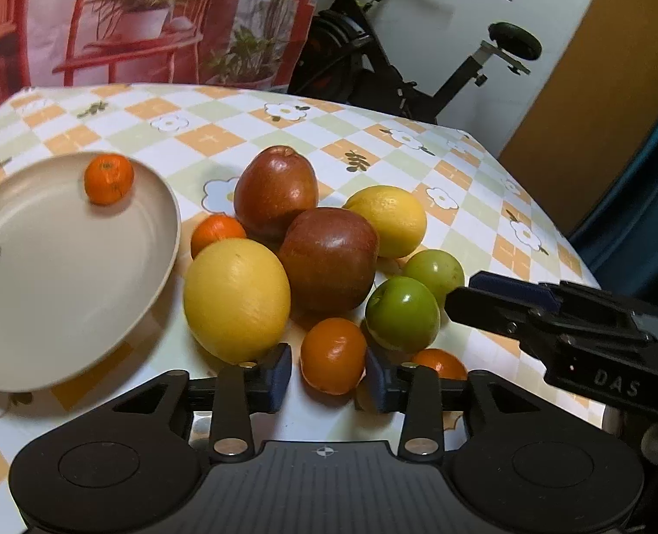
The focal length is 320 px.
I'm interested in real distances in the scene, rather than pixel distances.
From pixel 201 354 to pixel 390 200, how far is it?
161 millimetres

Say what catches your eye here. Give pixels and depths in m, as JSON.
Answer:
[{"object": "exercise bike", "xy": [453, 87], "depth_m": 0.990}, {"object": "beige plate", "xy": [73, 260], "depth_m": 0.163}]

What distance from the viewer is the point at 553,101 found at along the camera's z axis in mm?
619

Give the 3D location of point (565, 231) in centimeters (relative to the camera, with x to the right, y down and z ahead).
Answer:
(69.9, -11.1, 76.8)

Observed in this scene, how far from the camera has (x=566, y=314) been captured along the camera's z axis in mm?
158

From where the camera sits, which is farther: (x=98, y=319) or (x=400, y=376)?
(x=98, y=319)

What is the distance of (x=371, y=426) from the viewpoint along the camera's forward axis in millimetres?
167

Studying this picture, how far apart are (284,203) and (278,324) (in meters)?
0.088

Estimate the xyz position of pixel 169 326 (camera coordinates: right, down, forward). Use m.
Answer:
(-0.091, 0.034, 0.168)

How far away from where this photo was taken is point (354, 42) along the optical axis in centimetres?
105.5

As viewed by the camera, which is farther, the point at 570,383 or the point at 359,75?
the point at 359,75

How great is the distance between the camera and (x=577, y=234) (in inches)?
29.36

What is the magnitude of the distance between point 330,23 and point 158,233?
130.9 centimetres

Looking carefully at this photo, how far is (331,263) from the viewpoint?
0.558 ft

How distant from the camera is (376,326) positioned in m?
0.182

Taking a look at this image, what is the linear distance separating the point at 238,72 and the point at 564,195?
3.654 ft

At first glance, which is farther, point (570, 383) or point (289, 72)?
point (289, 72)

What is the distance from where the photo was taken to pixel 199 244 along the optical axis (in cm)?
18.1
